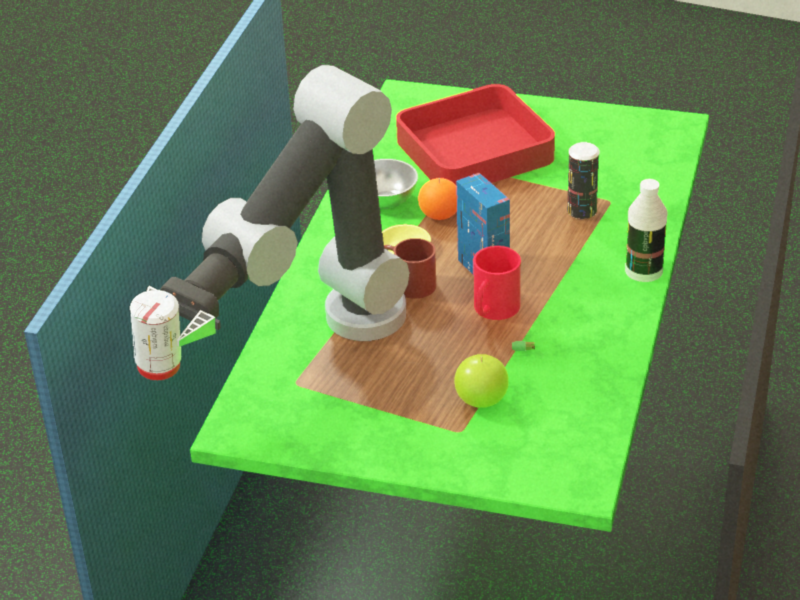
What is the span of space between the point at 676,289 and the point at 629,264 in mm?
1171

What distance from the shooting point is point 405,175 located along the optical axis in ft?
10.25

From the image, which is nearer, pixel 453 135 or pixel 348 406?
pixel 348 406

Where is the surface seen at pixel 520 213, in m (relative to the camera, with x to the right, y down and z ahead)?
(0.216, -0.155, 3.065)

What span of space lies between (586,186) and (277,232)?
2.122 feet

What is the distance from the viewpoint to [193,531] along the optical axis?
3338mm

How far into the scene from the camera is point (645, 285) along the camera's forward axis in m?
2.89

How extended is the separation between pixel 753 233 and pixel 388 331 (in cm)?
167.4

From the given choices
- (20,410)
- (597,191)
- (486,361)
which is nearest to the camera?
(486,361)

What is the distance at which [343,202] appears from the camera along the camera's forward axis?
8.693 ft

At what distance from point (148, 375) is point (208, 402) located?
2.631 ft

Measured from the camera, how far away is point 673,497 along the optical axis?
137.51 inches

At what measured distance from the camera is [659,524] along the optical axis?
11.267 feet

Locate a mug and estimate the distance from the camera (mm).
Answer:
(497, 282), 2780 mm

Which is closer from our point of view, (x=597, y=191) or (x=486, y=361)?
(x=486, y=361)

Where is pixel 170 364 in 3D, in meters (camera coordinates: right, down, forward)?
(-0.337, 0.095, 2.512)

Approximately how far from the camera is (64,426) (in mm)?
2673

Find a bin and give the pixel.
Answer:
(476, 135)

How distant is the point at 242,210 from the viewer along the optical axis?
2632 mm
